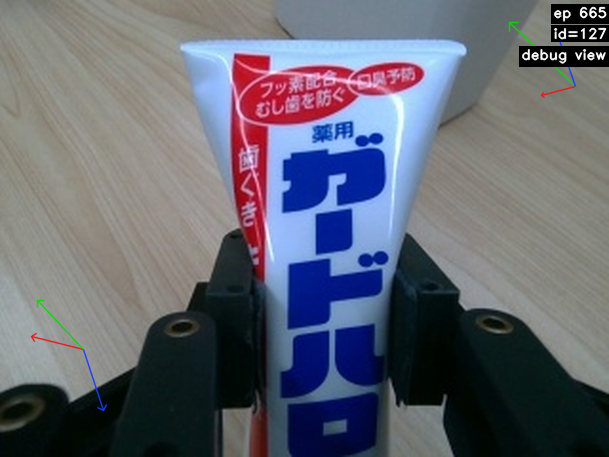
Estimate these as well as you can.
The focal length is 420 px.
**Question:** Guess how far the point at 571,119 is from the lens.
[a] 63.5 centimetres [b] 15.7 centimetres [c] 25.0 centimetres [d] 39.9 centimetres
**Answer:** c

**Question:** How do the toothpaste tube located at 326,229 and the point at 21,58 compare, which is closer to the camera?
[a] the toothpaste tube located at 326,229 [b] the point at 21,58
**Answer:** a

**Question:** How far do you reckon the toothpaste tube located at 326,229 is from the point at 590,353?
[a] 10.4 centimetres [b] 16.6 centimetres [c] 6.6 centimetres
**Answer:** b

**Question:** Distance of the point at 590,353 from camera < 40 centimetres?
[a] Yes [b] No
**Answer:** a

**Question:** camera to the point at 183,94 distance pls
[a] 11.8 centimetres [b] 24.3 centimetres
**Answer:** b

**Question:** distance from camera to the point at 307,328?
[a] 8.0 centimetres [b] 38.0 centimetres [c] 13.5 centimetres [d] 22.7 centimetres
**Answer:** a

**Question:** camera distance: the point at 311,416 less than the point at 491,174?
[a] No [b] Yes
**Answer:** b

